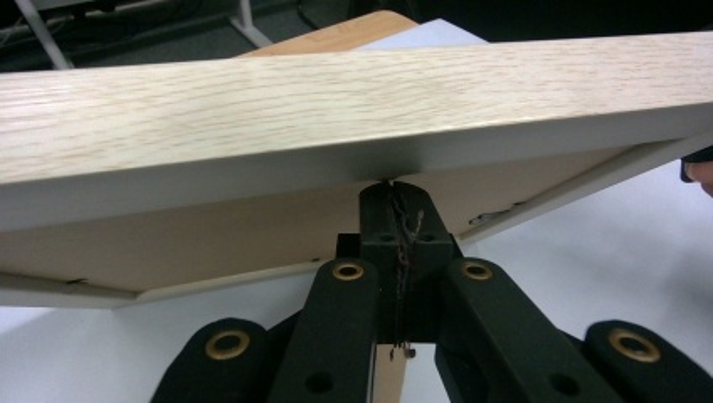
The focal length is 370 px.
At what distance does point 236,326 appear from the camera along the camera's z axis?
0.063 metres

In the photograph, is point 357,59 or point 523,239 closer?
point 357,59

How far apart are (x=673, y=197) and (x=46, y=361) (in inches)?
19.01

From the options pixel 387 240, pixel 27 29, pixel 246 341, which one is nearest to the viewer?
pixel 246 341

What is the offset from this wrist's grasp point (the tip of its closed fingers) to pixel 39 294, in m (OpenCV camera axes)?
(-0.147, 0.034, 0.044)

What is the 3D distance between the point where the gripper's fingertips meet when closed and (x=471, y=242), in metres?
0.179

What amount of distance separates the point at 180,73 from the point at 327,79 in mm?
31

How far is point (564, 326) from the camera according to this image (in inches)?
9.38

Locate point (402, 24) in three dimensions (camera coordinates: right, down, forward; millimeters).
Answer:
(72, -266, 545)

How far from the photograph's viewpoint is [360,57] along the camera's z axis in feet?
0.284

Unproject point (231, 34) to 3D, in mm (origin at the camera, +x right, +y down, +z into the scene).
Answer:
(-562, -759, 1649)

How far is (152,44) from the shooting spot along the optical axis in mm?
1554

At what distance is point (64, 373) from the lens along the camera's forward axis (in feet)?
0.659

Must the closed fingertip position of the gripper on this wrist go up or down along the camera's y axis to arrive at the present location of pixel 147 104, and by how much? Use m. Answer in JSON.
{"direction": "up", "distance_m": 0.026}

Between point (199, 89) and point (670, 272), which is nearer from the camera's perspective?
point (199, 89)

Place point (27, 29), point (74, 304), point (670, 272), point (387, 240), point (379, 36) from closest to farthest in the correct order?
point (387, 240), point (74, 304), point (670, 272), point (379, 36), point (27, 29)

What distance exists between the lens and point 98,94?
0.240ft

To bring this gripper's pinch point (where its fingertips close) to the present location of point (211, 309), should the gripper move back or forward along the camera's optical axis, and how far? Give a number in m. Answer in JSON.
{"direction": "forward", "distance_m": 0.117}

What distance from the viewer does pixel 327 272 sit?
2.86 inches

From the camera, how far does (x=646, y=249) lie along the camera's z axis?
0.283 metres

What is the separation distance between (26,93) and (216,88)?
0.036 metres

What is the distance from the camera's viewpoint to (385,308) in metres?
0.082

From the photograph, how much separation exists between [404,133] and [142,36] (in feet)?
6.313

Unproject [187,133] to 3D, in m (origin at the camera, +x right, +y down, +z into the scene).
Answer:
(-0.033, -0.013, 0.072)

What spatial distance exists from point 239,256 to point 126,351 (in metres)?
0.090

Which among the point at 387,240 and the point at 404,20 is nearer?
the point at 387,240

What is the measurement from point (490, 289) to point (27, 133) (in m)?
0.092
